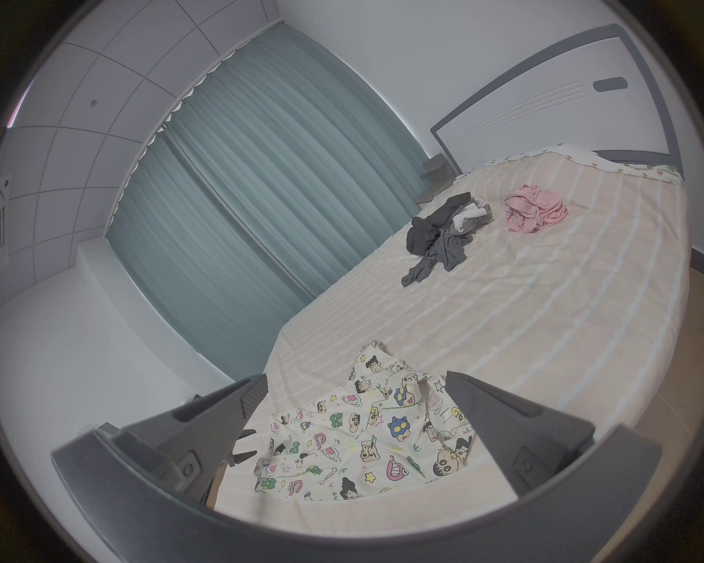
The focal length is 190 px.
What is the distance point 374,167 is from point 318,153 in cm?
49.5

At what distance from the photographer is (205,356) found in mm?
1973

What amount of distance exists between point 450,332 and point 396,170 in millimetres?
1589

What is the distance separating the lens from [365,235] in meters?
1.691

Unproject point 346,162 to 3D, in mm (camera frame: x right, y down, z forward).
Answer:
(-41, -1015, 1465)

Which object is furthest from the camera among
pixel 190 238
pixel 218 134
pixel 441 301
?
pixel 190 238

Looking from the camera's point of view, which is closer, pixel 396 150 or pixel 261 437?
pixel 261 437

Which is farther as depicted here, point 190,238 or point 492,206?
point 190,238

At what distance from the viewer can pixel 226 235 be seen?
156.8cm

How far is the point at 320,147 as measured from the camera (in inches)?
55.13

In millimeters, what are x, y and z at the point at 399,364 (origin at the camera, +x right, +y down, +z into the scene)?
(118, 204, 439)

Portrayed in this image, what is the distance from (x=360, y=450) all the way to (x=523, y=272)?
0.538 meters

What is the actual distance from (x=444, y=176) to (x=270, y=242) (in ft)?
5.367

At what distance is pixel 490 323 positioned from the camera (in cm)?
35.0

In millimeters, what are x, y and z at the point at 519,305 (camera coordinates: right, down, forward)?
(359, 50, 321)

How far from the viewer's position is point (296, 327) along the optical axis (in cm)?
132.4

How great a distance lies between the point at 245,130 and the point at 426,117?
152.7 cm

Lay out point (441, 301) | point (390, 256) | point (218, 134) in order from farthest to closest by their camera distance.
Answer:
point (218, 134)
point (390, 256)
point (441, 301)

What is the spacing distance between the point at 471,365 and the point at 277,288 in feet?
5.743

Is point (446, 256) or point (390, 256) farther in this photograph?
point (390, 256)

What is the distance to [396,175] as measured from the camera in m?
1.550

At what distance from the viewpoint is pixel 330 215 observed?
5.266 ft

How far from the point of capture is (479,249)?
0.554 metres
